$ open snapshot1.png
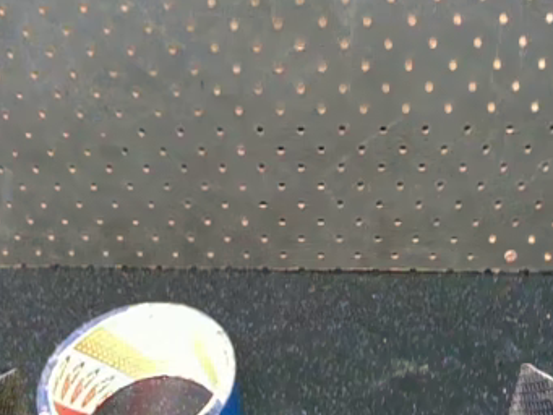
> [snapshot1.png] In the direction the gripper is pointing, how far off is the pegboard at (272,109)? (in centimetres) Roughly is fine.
Roughly 25 centimeters.
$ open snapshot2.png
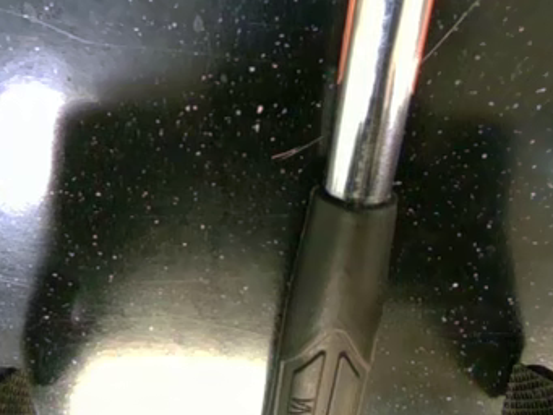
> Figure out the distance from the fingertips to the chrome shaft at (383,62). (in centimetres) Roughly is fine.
6 centimeters in a straight line.
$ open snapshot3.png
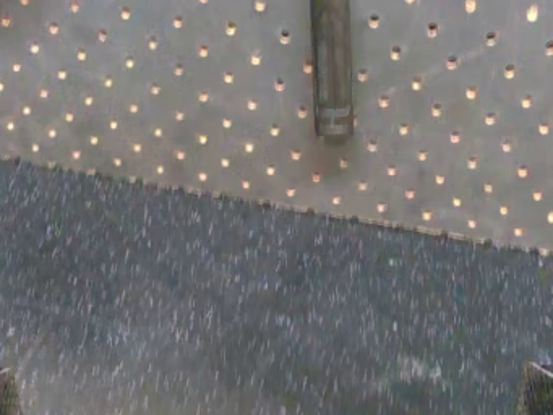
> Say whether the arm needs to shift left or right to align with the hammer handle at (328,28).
Right, no doubt.
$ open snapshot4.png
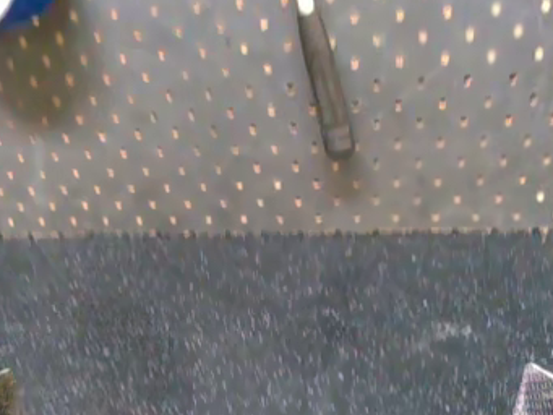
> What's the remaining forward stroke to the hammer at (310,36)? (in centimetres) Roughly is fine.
Around 24 centimeters to go.
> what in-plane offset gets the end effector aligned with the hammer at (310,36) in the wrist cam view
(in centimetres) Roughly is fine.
I'd say 2 centimeters right and 2 centimeters up.
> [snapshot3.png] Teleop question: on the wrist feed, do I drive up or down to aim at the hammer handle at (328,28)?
That's a move up.
